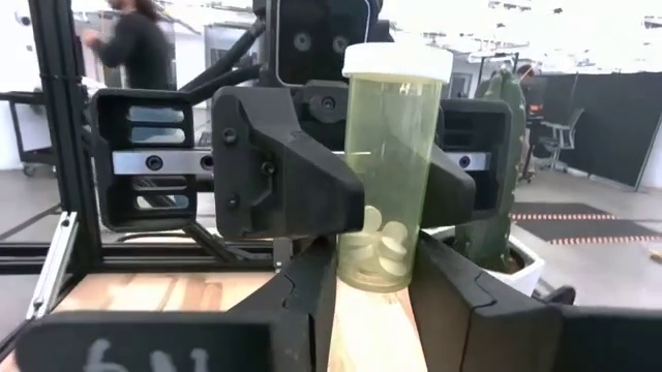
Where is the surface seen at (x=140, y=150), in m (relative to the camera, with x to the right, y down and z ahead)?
(-0.082, -0.016, 0.139)

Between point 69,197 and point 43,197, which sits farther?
point 43,197

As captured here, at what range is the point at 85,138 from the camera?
48.1 cm

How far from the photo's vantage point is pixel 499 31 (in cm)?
391.9

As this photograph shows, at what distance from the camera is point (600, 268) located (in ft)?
8.79

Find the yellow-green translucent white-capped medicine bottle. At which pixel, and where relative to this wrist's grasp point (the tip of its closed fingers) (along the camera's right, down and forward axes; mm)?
(393, 169), offset (4, -23, -23)

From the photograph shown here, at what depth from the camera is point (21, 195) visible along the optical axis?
2821 mm

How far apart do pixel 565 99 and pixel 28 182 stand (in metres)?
6.49

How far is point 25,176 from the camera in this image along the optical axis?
129.05 inches

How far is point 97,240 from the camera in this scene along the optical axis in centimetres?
53.3

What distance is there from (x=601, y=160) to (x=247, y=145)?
581.1 cm

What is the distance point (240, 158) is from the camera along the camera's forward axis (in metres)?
0.13

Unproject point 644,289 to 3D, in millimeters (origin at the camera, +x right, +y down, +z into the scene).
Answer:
(2234, 741, 2414)

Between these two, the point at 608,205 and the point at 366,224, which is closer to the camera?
the point at 366,224

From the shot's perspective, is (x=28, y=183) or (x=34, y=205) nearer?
(x=34, y=205)

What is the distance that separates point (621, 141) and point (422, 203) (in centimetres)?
573.7

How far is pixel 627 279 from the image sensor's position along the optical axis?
100.27 inches

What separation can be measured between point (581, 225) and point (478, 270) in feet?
14.12
